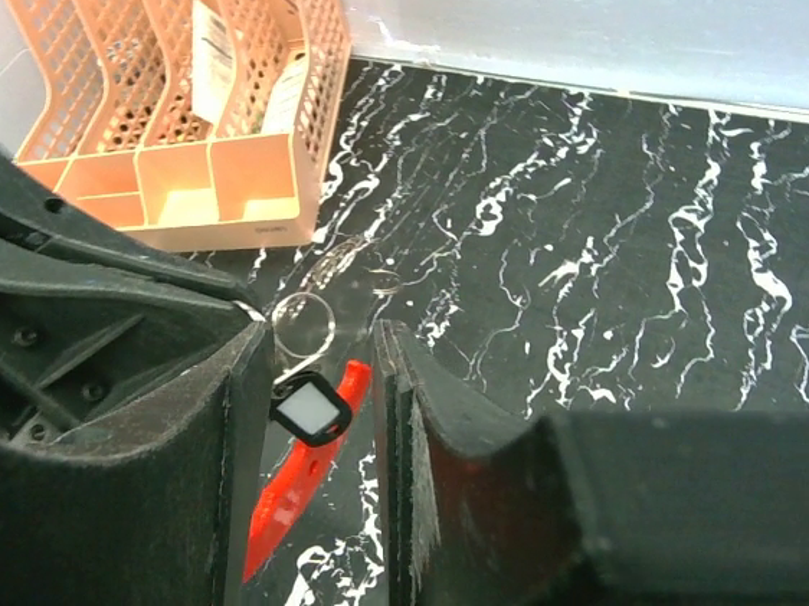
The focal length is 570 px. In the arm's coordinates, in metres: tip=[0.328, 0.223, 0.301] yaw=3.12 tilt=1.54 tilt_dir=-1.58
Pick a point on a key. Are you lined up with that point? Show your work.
Key: at (311, 409)
Going straight down, the gripper lands at: (454, 549)
Gap right in the image ~ -0.018 m
Gap up in the image ~ -0.001 m
Image right, in the arm's axes = (cos(yaw), sin(yaw)) = (cos(3.12), sin(3.12)) = (-1.000, 0.022)
Image up, in the arm's axes = (-sin(yaw), cos(yaw)) = (-0.022, -1.000)
Move = gap right * image right + gap up * image up = -0.018 * (-1.000, 0.022) + (-0.001) * (-0.022, -1.000) = (0.018, 0.001) m
Goal = tip + move = (0.328, 0.223) + (0.018, 0.001) = (0.346, 0.224) m
Distance to move = sqrt(0.018**2 + 0.001**2) = 0.018 m
Lined up (within 0.02 m)? 0.018 < 0.02, so yes
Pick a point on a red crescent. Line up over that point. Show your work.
Red crescent: at (301, 484)
Going straight down, the gripper lands at: (454, 549)
Gap right in the image ~ -0.035 m
Gap up in the image ~ -0.012 m (measured in the arm's xy plane; from this camera angle, the point appears above the landing spot)
Image right, in the arm's axes = (cos(yaw), sin(yaw)) = (cos(3.12), sin(3.12)) = (-1.000, 0.022)
Image up, in the arm's axes = (-sin(yaw), cos(yaw)) = (-0.022, -1.000)
Move = gap right * image right + gap up * image up = -0.035 * (-1.000, 0.022) + (-0.012) * (-0.022, -1.000) = (0.035, 0.011) m
Goal = tip + move = (0.328, 0.223) + (0.035, 0.011) = (0.363, 0.234) m
Distance to move = sqrt(0.035**2 + 0.011**2) = 0.037 m
Already lined up (within 0.02 m)? 0.037 >= 0.02, so no
